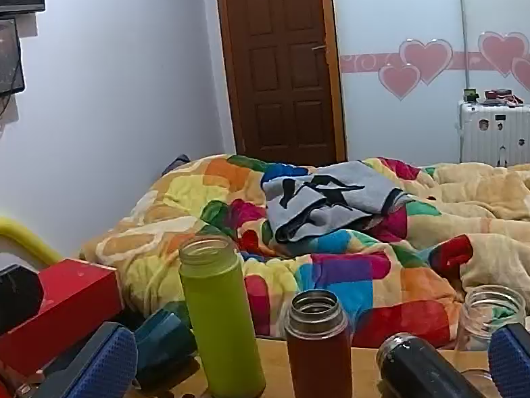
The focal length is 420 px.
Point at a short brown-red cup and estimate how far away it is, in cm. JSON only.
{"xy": [317, 352], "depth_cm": 36.3}
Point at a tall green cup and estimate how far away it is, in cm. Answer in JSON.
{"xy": [222, 319], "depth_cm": 38.7}
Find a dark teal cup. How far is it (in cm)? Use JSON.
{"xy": [163, 343], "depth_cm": 44.8}
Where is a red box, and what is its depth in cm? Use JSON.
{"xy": [62, 311], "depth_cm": 62.7}
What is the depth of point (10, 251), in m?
1.269
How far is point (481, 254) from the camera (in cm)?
72.0
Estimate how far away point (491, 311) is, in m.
0.370
